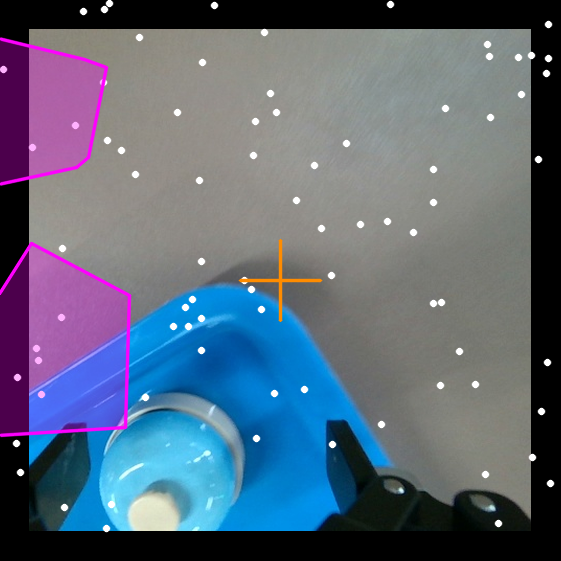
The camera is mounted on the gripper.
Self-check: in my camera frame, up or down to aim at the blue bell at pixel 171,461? down
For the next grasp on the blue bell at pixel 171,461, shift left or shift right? left
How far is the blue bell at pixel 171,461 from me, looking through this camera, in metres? 0.160
